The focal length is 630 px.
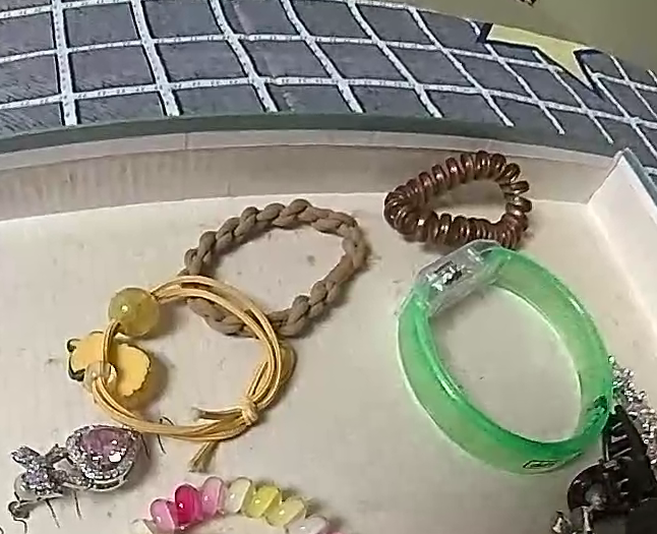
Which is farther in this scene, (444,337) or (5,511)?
(444,337)

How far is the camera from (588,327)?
0.665 feet

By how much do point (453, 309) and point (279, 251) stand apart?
60mm

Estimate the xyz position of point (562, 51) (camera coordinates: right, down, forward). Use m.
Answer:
(0.165, -0.153, 0.393)

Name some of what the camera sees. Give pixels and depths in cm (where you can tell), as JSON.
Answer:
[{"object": "braided tan tie", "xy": [285, 263]}, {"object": "yellow elastic tie", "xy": [192, 353]}, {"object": "pink heart brooch", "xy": [88, 456], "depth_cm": 13.7}]

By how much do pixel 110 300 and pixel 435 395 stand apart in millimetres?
97

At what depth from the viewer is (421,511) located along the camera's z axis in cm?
15.9

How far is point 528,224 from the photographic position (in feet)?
0.825

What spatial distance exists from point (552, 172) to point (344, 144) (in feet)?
0.321

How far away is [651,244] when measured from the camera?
0.800 feet

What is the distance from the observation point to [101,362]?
15.0 centimetres

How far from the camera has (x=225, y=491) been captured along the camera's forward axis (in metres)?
0.141

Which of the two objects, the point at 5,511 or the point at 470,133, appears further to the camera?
the point at 470,133

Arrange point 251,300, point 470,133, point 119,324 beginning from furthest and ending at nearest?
point 470,133 → point 251,300 → point 119,324

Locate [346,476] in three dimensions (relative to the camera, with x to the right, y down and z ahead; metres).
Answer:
(0.006, 0.054, 0.159)

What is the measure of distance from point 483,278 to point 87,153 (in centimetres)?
13.3

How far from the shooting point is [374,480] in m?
0.161

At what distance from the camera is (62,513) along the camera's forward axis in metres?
0.132
